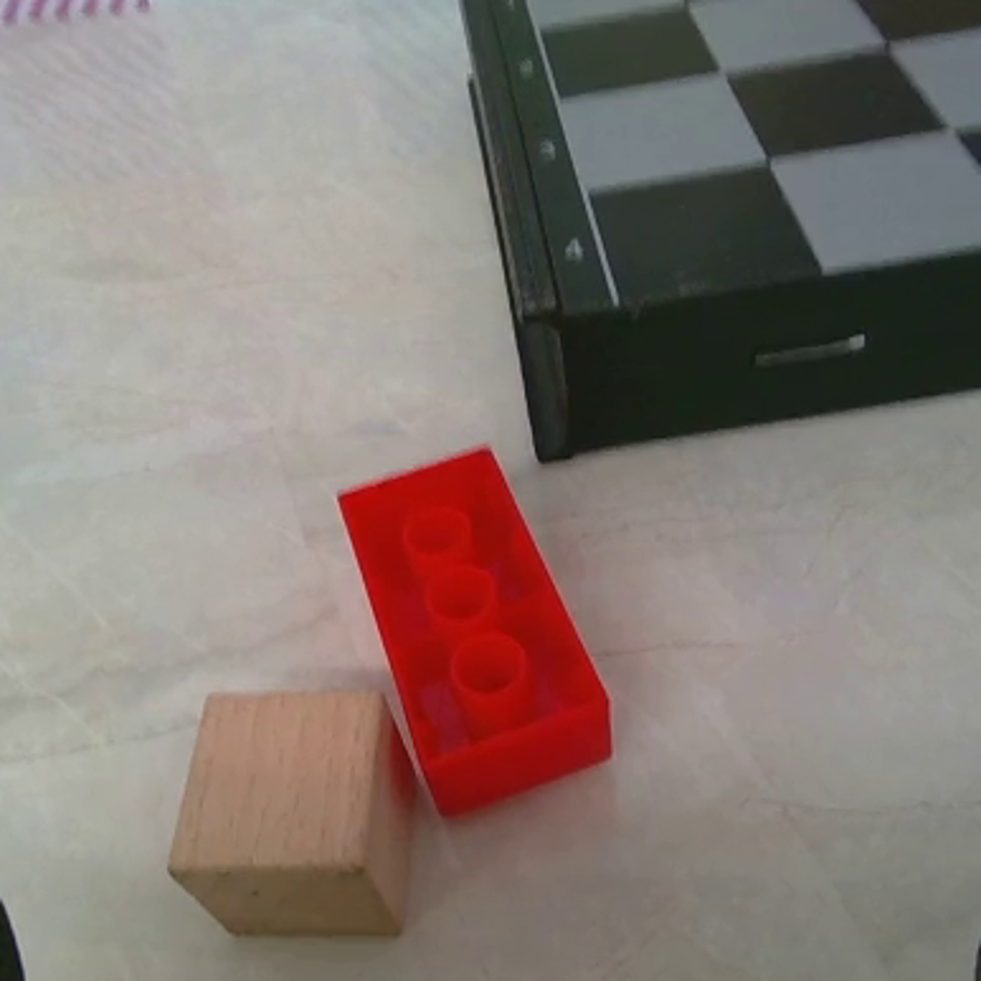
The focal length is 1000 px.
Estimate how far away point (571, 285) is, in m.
0.198
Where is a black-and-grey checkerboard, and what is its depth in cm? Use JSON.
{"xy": [901, 166], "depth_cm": 20.8}
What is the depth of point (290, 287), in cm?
27.9
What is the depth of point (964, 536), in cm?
19.7
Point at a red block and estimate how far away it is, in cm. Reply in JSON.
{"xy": [475, 627], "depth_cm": 16.8}
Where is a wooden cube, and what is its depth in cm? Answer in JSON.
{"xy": [292, 812], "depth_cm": 14.6}
